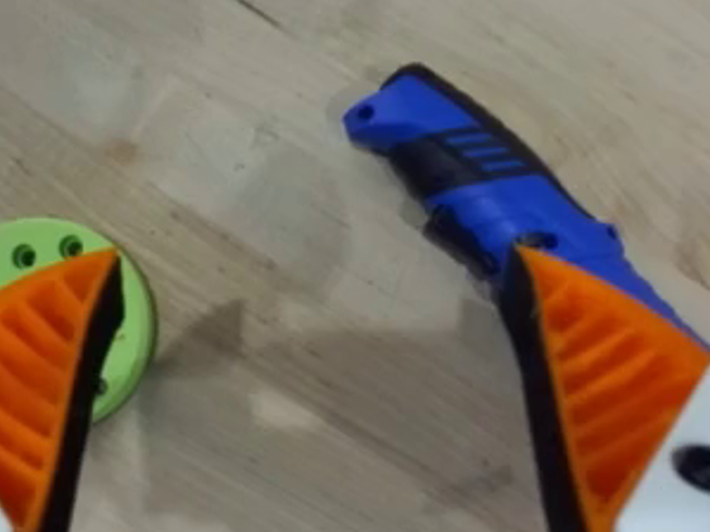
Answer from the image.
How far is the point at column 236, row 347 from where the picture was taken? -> The point at column 236, row 347 sits about 35.6 centimetres away.
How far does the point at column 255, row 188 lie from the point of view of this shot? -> 36.4 centimetres or so.
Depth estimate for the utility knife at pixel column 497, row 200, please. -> Close to 33.5 centimetres.
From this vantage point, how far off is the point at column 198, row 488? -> Around 34.9 centimetres.
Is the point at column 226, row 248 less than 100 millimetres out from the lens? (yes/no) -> No
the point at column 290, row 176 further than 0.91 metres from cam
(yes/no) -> No
